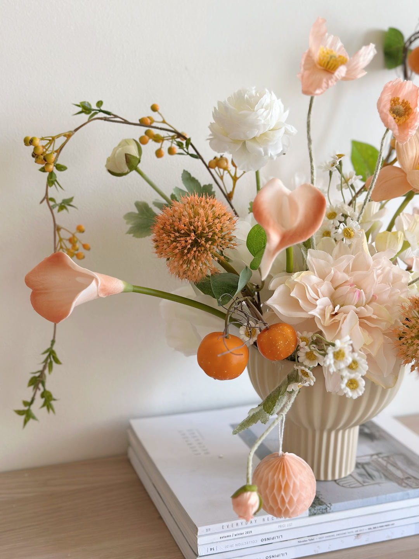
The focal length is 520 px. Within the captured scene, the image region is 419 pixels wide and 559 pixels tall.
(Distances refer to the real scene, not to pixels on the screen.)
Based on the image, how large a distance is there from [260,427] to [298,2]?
66cm

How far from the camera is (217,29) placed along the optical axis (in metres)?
0.75

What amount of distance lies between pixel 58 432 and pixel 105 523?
0.19 metres

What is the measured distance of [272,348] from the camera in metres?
0.51

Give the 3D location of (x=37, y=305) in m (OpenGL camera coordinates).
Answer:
(-0.17, -0.03, -0.50)

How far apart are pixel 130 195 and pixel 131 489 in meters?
0.42

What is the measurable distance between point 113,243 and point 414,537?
1.84 feet

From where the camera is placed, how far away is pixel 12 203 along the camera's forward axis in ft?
2.31

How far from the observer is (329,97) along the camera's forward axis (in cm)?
83

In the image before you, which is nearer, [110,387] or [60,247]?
[60,247]

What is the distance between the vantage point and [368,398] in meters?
0.60

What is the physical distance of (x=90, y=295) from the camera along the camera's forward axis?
0.49 metres

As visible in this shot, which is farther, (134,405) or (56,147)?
(134,405)

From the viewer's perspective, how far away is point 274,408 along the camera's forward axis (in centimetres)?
51

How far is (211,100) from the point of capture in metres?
0.77

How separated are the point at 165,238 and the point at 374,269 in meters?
0.22

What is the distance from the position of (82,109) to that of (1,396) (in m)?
0.42

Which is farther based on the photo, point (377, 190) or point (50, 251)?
point (50, 251)

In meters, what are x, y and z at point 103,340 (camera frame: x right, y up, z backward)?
(-0.16, -0.09, -0.79)

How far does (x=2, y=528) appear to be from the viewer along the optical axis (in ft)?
2.10

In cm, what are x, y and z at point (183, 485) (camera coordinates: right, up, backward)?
(-3, -26, -65)
